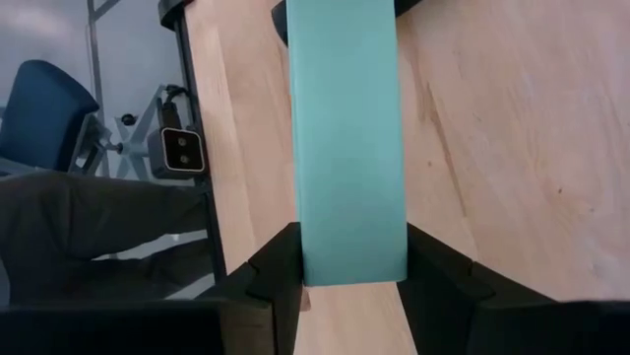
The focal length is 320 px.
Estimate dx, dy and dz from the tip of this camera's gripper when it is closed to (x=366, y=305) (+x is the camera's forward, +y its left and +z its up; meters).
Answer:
(0.143, -0.030, -0.081)

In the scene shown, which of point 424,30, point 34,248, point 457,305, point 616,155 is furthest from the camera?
point 34,248

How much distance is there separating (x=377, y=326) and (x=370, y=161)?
0.677 feet

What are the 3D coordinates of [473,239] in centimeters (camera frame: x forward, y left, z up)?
(21.7, -10.9, -4.1)

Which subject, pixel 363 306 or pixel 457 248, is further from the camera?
pixel 363 306

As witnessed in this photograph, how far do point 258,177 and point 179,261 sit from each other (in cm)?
78.0

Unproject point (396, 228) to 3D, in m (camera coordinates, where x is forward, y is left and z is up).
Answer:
(0.085, -0.021, -0.013)

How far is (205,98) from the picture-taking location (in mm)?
347

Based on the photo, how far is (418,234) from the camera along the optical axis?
92mm

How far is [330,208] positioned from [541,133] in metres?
0.187

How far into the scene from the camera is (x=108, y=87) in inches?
74.39

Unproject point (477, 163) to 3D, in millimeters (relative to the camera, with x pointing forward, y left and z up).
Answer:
(218, -112, 11)

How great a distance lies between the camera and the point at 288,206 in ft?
0.952

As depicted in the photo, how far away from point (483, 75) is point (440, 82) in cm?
2.8

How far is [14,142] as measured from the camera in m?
1.224

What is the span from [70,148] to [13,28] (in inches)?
96.21

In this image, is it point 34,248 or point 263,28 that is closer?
point 263,28

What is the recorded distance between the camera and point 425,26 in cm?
23.8

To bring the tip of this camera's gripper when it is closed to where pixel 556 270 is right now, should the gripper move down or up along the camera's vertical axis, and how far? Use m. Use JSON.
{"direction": "down", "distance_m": 0.038}

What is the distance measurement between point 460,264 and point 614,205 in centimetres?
17.9

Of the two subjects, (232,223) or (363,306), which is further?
(232,223)

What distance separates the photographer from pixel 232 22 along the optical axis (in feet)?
1.091

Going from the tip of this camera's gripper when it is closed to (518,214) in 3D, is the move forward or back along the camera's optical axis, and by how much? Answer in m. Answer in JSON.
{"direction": "forward", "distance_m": 0.096}

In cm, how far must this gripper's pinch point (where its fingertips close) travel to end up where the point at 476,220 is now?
14.7

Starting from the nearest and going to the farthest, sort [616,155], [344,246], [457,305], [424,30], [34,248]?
[457,305] < [344,246] < [616,155] < [424,30] < [34,248]

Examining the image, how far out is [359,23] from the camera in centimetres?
7.9

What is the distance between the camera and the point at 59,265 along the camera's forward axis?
0.631 m
